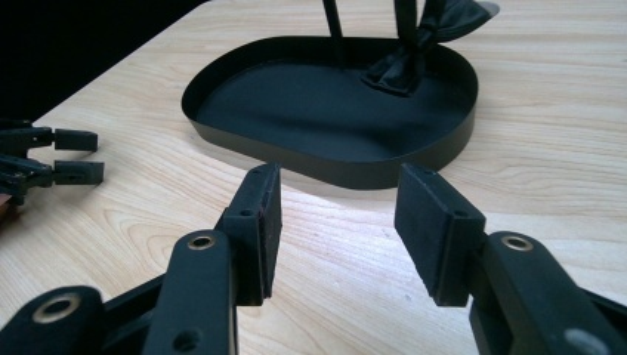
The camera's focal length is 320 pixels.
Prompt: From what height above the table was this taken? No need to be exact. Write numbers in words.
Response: eighteen centimetres

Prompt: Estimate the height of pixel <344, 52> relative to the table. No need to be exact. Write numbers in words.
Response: two centimetres

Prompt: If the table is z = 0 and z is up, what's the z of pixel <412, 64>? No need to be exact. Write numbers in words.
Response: five centimetres

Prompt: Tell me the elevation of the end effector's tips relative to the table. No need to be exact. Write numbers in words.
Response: ten centimetres

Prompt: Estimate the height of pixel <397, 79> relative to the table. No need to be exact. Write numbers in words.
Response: five centimetres

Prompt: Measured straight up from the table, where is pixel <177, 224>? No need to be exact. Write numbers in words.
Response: zero centimetres

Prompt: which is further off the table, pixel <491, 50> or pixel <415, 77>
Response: pixel <415, 77>

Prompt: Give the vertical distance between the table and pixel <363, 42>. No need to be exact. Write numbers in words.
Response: three centimetres

